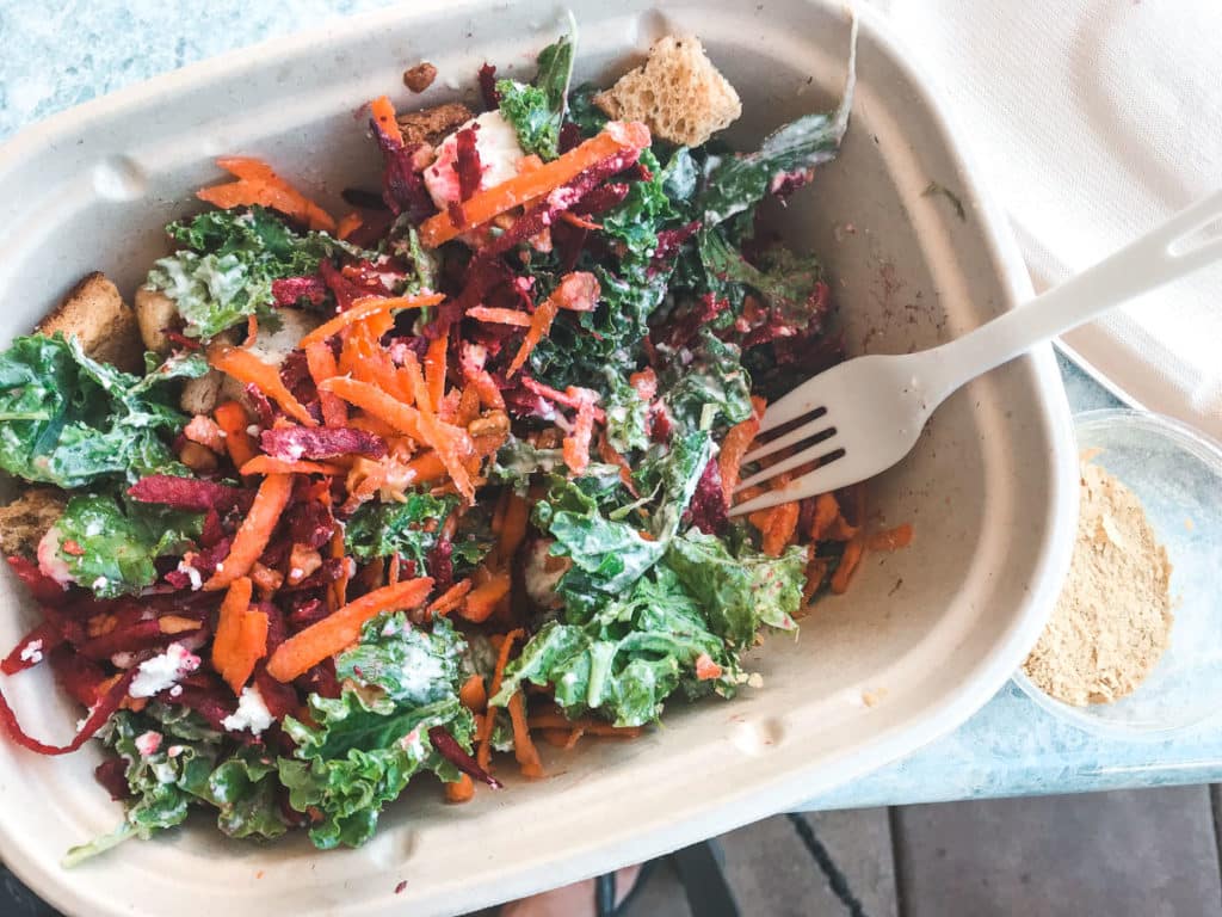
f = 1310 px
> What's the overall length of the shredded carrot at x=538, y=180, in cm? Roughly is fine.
5 cm
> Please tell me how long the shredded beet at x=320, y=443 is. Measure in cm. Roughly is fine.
3 cm
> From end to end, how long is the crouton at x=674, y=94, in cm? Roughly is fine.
3 cm
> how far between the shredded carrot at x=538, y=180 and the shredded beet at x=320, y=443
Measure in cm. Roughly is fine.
7 cm
